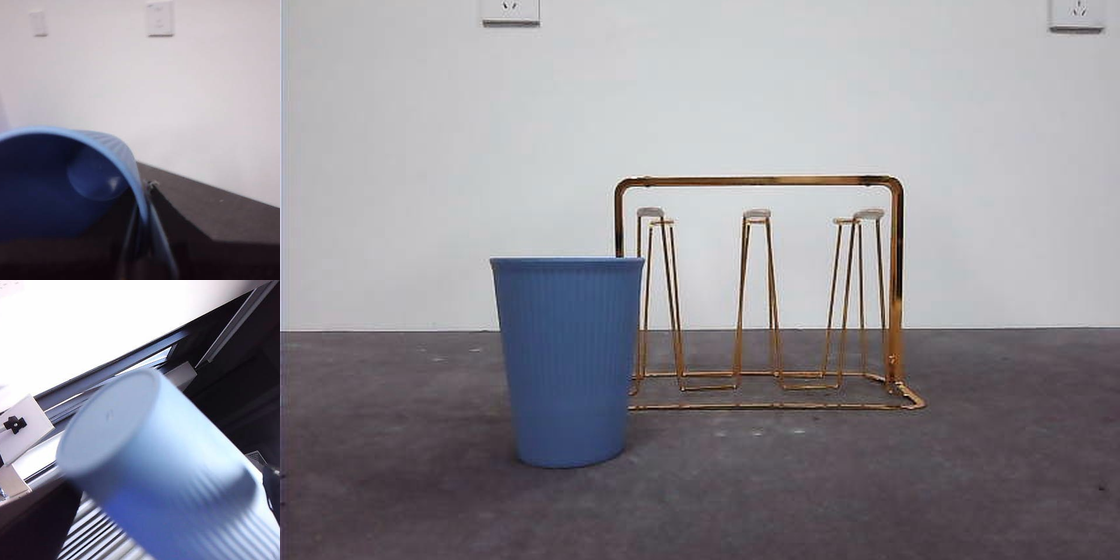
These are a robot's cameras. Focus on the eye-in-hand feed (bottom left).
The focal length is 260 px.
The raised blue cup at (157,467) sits 3.1 cm from the gripper's fingertips.
